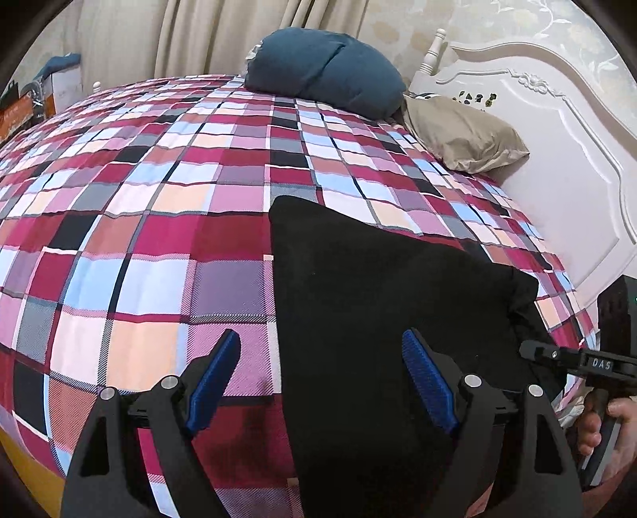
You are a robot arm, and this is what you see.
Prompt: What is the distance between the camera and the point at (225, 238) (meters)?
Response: roughly 0.220 meters

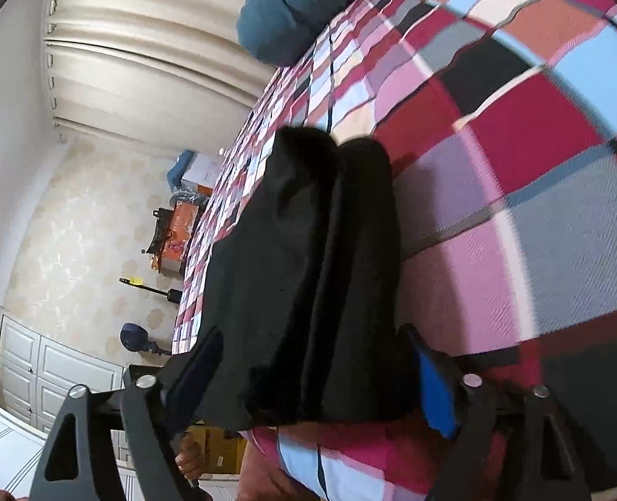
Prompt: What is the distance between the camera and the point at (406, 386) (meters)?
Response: roughly 0.097 meters

